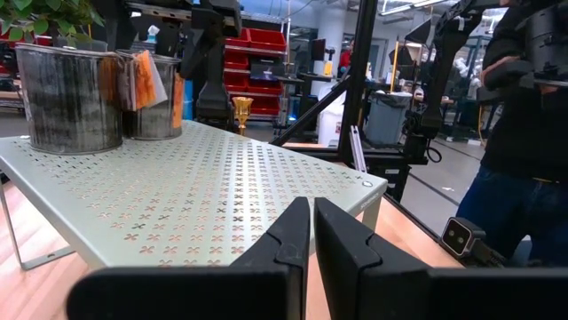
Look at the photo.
Query: If a person looks straight into the lens, is the orange tag at 178,87 on their left side relative to the silver can at 69,84? Answer in JSON.
Result: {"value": "yes"}
Query: From the camera's viewpoint, should the silver can at 69,84 be moved left or right to close the sideways gap to the orange tag at 178,87? Answer in JSON.
Result: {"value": "right"}
